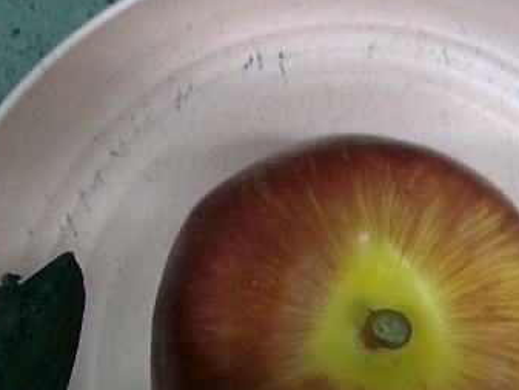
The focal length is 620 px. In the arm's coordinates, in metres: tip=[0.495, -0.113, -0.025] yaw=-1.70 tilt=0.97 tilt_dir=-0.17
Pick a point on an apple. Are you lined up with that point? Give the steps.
Apple: pixel (362, 350)
Where the gripper would land if lowered straight down: (340, 277)
Offset right in the picture ≈ 0.003 m
Offset up in the picture ≈ -0.013 m
Picture right, in the arm's axes = (cos(yaw), sin(yaw)) = (cos(-1.70), sin(-1.70)) = (-0.129, -0.992)
Picture up, in the arm's axes = (-sin(yaw), cos(yaw)) = (0.992, -0.129)
Move = offset right × picture right + offset up × picture up = 0.003 × (-0.129, -0.992) + (-0.013) × (0.992, -0.129) = (-0.013, -0.001) m
New position = tip + move = (0.495, -0.113) + (-0.013, -0.001) = (0.482, -0.114) m
Distance to move = √((-0.013)² + (-0.001)²) = 0.013 m
Lined up (within 0.02 m)? 0.013 < 0.02, so yes
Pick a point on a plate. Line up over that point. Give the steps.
Plate: pixel (267, 48)
Where the gripper would land if lowered straight down: (340, 277)
Offset right in the picture ≈ -0.010 m
Offset up in the picture ≈ 0.080 m
Picture right, in the arm's axes = (cos(yaw), sin(yaw)) = (cos(-1.70), sin(-1.70)) = (-0.129, -0.992)
Picture up, in the arm's axes = (-sin(yaw), cos(yaw)) = (0.992, -0.129)
Move = offset right × picture right + offset up × picture up = -0.010 × (-0.129, -0.992) + 0.080 × (0.992, -0.129) = (0.081, 0.000) m
New position = tip + move = (0.495, -0.113) + (0.081, 0.000) = (0.576, -0.113) m
Distance to move = √(0.081² + 0.000²) = 0.081 m
Lined up already (within 0.02 m)? 0.081 ≥ 0.02, so no
